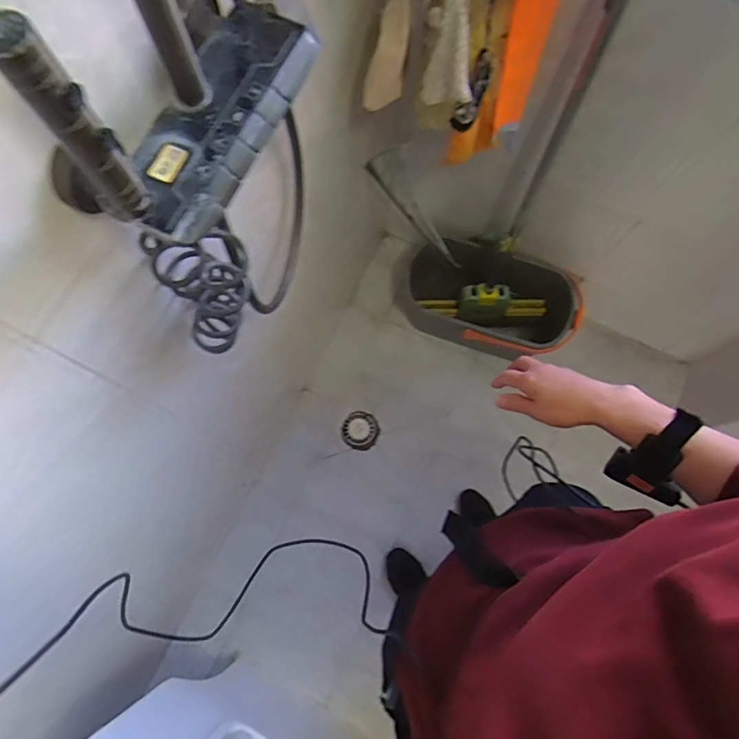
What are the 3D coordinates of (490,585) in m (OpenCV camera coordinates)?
(0.111, 0.196, 0.474)

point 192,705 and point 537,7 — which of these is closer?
point 537,7

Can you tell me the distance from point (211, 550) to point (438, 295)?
1.022 meters

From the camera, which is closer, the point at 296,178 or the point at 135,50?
the point at 135,50

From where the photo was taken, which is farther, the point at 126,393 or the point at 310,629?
the point at 310,629

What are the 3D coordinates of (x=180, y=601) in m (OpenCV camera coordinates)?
(-0.431, 0.530, 1.187)

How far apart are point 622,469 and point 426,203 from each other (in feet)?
3.327

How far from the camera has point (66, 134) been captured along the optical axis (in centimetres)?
28.7

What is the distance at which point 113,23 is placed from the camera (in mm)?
363

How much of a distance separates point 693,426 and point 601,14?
0.680 m

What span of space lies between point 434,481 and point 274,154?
101.3 cm

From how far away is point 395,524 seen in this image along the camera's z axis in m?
1.418

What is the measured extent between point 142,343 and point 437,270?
3.901ft

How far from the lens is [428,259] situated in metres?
1.613

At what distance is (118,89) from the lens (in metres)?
0.396

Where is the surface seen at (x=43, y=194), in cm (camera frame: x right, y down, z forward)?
(-23.5, -12.6, 37.5)

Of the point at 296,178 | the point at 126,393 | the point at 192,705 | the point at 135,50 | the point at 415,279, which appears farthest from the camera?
the point at 415,279

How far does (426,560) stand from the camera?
1.387m

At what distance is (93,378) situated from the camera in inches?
20.93

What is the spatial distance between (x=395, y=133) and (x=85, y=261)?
64.9 cm

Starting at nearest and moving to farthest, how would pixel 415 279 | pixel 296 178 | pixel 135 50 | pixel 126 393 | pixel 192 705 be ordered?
pixel 135 50 < pixel 126 393 < pixel 296 178 < pixel 192 705 < pixel 415 279

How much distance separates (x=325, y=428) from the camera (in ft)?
5.159

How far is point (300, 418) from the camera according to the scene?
1.547 meters
